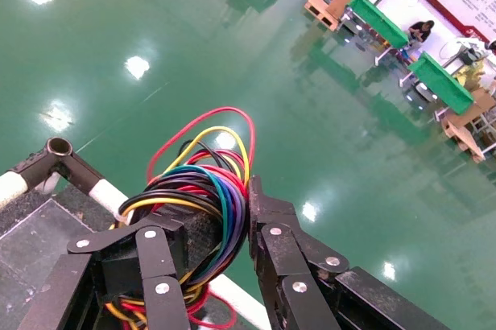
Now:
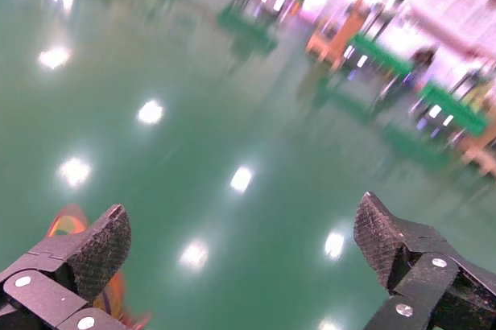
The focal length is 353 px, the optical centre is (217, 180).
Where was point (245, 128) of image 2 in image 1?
[236, 81]
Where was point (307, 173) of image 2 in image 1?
[292, 132]
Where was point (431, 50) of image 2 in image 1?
[430, 22]
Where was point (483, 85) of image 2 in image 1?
[473, 64]
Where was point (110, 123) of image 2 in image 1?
[99, 61]
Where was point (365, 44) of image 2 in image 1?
[365, 9]
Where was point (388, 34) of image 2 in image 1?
[389, 0]
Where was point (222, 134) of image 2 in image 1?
[212, 85]
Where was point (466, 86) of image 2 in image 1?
[457, 63]
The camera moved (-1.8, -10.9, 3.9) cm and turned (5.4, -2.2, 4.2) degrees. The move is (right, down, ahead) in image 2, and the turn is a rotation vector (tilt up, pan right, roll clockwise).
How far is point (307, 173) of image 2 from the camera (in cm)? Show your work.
Same point in image 1: (292, 132)
Lens distortion: small
Without the rotation = (292, 132) rotated by (-5.4, 2.2, -4.2) degrees = (303, 159)
Shift in y = 159 - 173 = -14 px
Pixels from centre = 159 - 180 = -21 px
Depth = (focal length · move down - pixels from centre · move ahead) / shift = (353 · (-10.9) - (-21) · 3.9) / (-14) = (-3847.7 - (-81.9)) / (-14) = -3765.8 / (-14) = 269.0 cm
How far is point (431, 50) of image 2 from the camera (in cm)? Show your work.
Same point in image 1: (430, 22)
Lens distortion: small
Without the rotation = (430, 22) rotated by (-5.4, 2.2, -4.2) degrees = (429, 42)
Shift in y = 42 - 50 = -8 px, too small to triangulate
Depth by eye ≈ 534.4 cm
